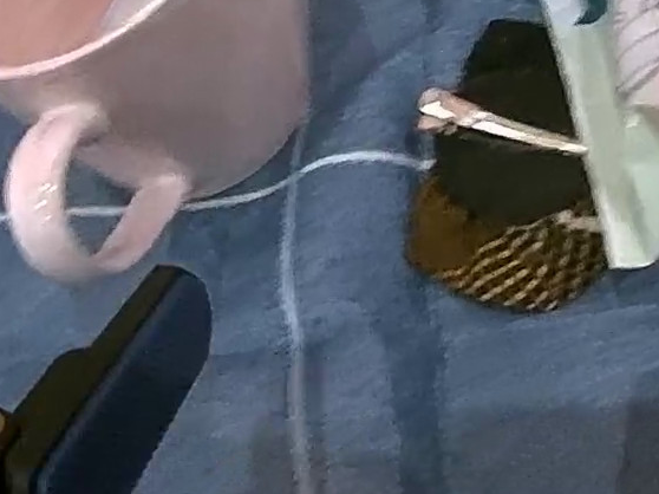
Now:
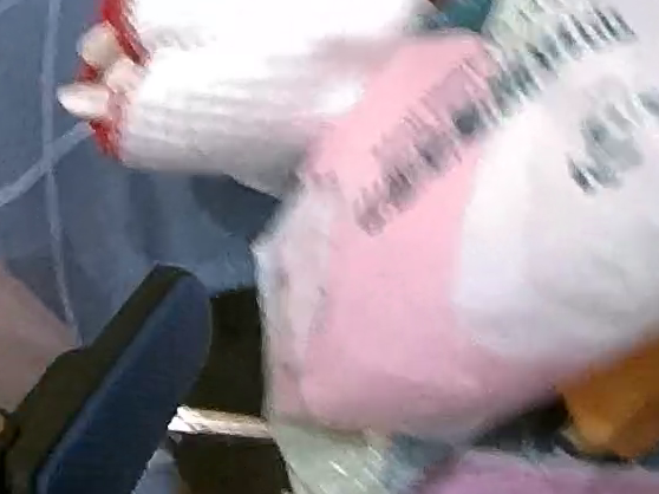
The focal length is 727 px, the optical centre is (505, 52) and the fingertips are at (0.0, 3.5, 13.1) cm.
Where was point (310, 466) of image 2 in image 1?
[626, 177]
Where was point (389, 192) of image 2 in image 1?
out of view
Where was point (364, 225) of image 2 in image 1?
out of view
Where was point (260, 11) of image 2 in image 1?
out of view
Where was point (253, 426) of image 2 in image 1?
[556, 140]
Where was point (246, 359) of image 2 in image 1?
[544, 82]
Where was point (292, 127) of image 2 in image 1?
out of view
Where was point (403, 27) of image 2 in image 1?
out of view
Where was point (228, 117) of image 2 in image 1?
out of view
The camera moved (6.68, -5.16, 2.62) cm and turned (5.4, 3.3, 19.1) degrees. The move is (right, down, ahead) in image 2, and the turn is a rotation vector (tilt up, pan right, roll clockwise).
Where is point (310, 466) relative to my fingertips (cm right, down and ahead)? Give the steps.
In image 1: (626, 177)
Lens distortion: too large to triangulate
Depth ≈ 12.1 cm
Right of the camera ≈ -3.8 cm
Down from the camera ≈ 8.0 cm
Offset = (right, down, depth) − fingertips = (-3.8, 8.0, 12.1) − (0.0, 3.5, 13.1) = (-3.8, 4.5, -1.0) cm
Would closing now pinch that exact spot? no
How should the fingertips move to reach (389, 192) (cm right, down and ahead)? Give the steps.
In image 1: out of view, so can't triangulate
Depth ≈ 12.2 cm
Right of the camera = (x − centre x) × depth ÷ focal length = (389 − 505) × 12.2 ÷ 727 = -1.9 cm
Down from the camera = (y − centre y) × depth ÷ focal length = (192 − 52) × 12.2 ÷ 727 = 2.3 cm
Offset = (right, down, depth) − fingertips = (-1.9, 2.3, 12.2) − (0.0, 3.5, 13.1) = (-1.9, -1.2, -0.9) cm
Would closing now pinch that exact spot? maybe
